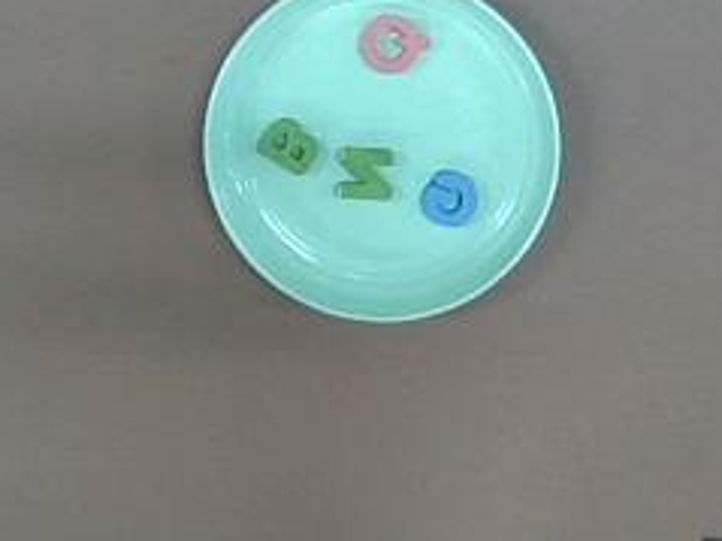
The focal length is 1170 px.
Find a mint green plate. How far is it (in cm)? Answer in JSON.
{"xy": [382, 119], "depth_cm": 66.8}
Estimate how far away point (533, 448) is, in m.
0.702
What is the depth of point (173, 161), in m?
0.677
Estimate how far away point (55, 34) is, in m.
0.667
